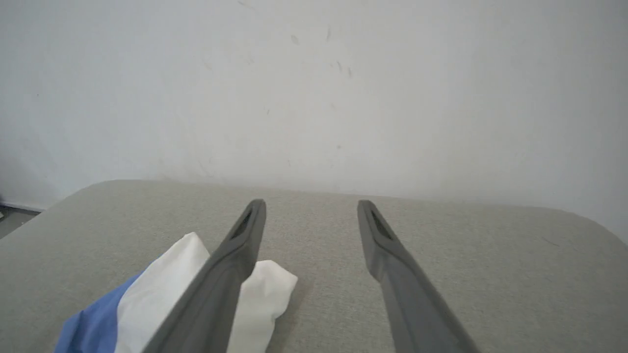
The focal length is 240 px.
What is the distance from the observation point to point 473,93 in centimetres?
41.8

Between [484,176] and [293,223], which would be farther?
[484,176]

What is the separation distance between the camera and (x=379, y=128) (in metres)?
0.492

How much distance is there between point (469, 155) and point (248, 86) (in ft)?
1.553

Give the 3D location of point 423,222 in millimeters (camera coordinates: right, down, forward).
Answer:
(168, 70, 366)

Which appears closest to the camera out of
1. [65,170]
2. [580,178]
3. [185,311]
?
[185,311]

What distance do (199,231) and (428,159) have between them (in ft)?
1.486

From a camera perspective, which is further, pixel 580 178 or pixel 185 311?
pixel 580 178

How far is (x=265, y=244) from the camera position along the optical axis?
13.49 inches

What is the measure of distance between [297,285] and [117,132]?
717 millimetres

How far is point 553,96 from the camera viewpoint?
389 millimetres

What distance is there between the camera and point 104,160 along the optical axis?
76.2 centimetres

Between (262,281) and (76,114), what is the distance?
2.702ft

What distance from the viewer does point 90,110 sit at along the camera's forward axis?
0.656m

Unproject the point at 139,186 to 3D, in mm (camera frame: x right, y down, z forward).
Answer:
(-416, 23, 573)

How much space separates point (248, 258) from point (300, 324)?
7.84 inches

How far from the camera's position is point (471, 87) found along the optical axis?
0.412m

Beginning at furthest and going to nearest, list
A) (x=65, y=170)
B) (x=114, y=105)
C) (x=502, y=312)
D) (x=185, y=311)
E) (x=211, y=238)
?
(x=65, y=170), (x=114, y=105), (x=211, y=238), (x=502, y=312), (x=185, y=311)

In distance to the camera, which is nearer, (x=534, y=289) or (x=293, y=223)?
(x=534, y=289)

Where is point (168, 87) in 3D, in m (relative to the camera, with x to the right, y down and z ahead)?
(-0.335, -0.208, 0.555)

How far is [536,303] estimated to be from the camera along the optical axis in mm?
241

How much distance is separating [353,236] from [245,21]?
0.424 metres

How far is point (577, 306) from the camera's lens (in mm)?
234
